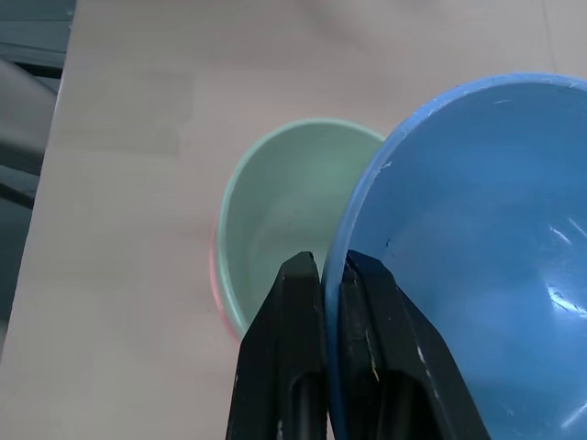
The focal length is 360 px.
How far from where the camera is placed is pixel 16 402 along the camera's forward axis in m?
0.172

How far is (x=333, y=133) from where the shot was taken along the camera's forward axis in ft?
0.582

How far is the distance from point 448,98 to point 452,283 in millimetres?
72

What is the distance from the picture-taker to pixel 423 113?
0.261 feet

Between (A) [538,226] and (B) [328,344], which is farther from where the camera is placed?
(A) [538,226]

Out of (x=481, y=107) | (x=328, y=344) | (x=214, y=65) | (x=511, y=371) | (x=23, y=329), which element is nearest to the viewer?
(x=328, y=344)

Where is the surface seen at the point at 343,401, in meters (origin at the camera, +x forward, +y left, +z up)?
(0.065, -0.010, -0.033)

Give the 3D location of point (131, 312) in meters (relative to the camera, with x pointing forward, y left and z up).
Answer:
(0.195, 0.086, -0.050)

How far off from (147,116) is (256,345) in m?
0.199

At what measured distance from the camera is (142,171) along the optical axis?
214mm

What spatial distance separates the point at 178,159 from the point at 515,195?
0.178 meters

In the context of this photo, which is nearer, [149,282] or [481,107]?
[481,107]

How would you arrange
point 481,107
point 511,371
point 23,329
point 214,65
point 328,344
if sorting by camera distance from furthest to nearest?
point 214,65 > point 23,329 > point 511,371 > point 481,107 > point 328,344

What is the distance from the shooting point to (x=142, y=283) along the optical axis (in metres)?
0.199

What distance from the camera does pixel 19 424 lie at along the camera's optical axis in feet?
0.558

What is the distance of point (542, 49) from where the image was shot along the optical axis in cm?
35.2

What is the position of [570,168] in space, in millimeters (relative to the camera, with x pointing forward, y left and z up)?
(124, -97, 18)

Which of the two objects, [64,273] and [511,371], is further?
[64,273]

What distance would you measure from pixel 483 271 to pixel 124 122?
8.19 inches

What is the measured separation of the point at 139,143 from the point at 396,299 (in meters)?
0.196

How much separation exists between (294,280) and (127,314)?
0.506 ft

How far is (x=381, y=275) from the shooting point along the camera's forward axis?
7.4 cm

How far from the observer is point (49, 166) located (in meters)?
0.202
